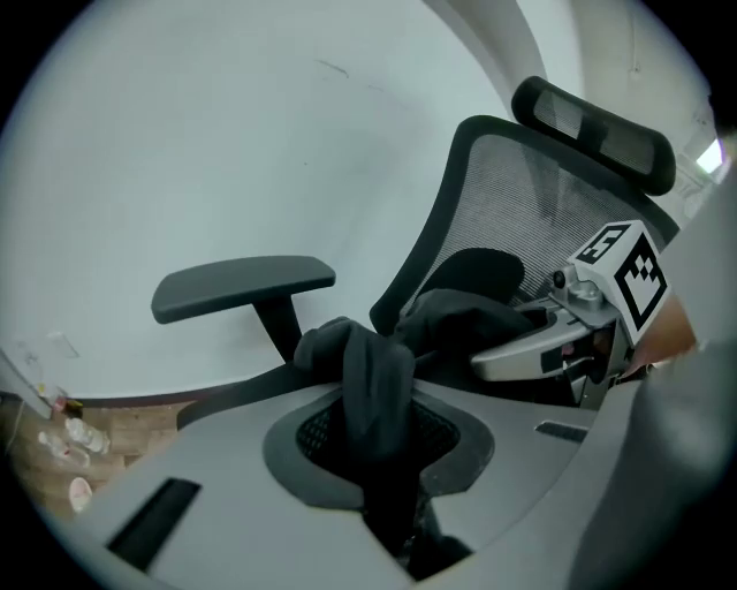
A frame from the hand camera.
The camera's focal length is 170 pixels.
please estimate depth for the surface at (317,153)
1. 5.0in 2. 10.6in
2
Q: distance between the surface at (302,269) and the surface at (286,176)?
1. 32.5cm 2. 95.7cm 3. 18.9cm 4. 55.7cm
3
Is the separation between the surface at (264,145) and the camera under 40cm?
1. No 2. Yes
2
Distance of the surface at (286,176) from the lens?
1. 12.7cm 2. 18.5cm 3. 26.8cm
3
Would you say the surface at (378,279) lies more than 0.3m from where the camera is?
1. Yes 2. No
1
